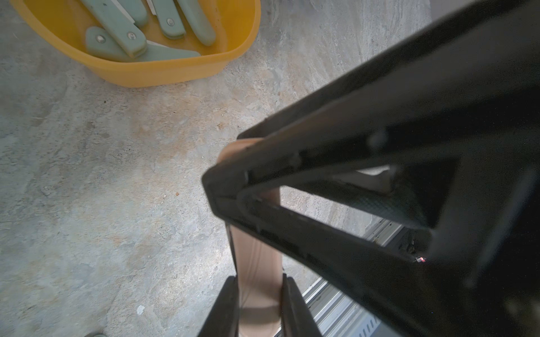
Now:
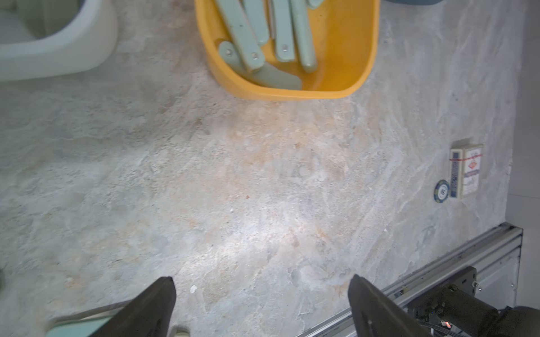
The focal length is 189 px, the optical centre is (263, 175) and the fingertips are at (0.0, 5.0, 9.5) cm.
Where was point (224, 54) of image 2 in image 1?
[95, 43]
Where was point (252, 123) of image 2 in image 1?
[159, 113]
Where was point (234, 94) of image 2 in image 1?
[126, 85]
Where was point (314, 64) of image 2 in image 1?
[210, 32]
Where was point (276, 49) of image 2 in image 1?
[160, 25]
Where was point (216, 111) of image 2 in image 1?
[110, 109]
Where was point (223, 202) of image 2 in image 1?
[149, 207]
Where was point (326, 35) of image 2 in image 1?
[216, 1]
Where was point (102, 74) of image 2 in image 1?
out of view
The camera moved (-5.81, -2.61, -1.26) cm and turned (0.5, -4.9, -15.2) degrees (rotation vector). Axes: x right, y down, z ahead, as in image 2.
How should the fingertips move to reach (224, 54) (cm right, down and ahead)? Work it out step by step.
In image 1: (95, 43)
Lens distortion: small
Corrected for the turn = (95, 43) rotated by (-0.5, 4.9, 15.2) degrees = (159, 18)
Shift in x = 159 - 224 = -65 px
Pixels from centre = 159 - 263 = -104 px
Depth = (focal length * move right - pixels from centre * move ahead) / shift = (189 * (-5.81) - (-104) * (-1.26)) / (-65) = (-1098.09 - 131.04) / (-65) = -1229.13 / (-65) = 18.9 cm
Right of the camera ≈ -3.9 cm
Down from the camera ≈ -11.4 cm
Offset = (right, down, depth) - fingertips = (-3.9, -11.4, 18.9) - (0.0, 5.0, 9.5) = (-3.9, -16.4, 9.4) cm
Would the fingertips close on that exact spot? no
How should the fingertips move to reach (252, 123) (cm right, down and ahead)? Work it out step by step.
In image 1: (159, 113)
Lens distortion: small
Corrected for the turn = (159, 113) rotated by (-0.5, 4.9, 15.2) degrees = (198, 95)
Shift in x = 198 - 252 = -54 px
Pixels from centre = 198 - 263 = -65 px
Depth = (focal length * move right - pixels from centre * move ahead) / shift = (189 * (-5.81) - (-65) * (-1.26)) / (-54) = (-1098.09 - 81.9) / (-54) = -1179.99 / (-54) = 21.9 cm
Right of the camera ≈ -1.3 cm
Down from the camera ≈ -5.7 cm
Offset = (right, down, depth) - fingertips = (-1.3, -5.7, 21.9) - (0.0, 5.0, 9.5) = (-1.3, -10.7, 12.4) cm
Would the fingertips close on that exact spot? no
